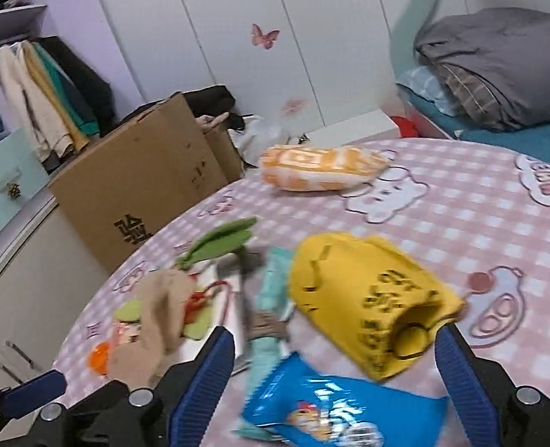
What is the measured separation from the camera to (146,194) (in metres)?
0.923

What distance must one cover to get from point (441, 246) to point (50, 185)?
110.7cm

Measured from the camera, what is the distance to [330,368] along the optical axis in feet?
0.580

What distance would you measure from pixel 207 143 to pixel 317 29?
68.8 centimetres

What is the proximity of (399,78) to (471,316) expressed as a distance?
142.6 centimetres

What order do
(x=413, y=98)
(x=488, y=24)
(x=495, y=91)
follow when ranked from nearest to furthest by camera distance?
1. (x=495, y=91)
2. (x=488, y=24)
3. (x=413, y=98)

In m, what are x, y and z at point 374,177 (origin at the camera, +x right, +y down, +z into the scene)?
(0.096, -0.046, 0.317)

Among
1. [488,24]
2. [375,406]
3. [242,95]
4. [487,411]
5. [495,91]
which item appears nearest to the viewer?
[487,411]

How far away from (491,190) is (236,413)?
0.823 feet

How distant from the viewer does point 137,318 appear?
0.263m

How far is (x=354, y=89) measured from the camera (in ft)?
4.630

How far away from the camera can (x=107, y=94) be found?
126.8 centimetres

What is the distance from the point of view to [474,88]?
2.591 ft

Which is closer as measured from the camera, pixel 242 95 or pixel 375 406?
pixel 375 406

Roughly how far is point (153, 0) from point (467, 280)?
5.314 ft

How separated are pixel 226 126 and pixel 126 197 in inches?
22.56

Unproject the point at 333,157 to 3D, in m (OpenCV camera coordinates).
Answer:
(0.055, -0.064, 0.317)

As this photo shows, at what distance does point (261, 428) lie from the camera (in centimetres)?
15.5

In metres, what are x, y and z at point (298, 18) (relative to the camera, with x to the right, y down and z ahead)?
(0.062, -0.875, 1.258)

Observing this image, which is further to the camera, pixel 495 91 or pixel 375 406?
pixel 495 91

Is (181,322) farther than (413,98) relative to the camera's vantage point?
No

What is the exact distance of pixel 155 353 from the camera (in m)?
0.192

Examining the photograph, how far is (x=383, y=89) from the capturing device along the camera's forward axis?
1396mm
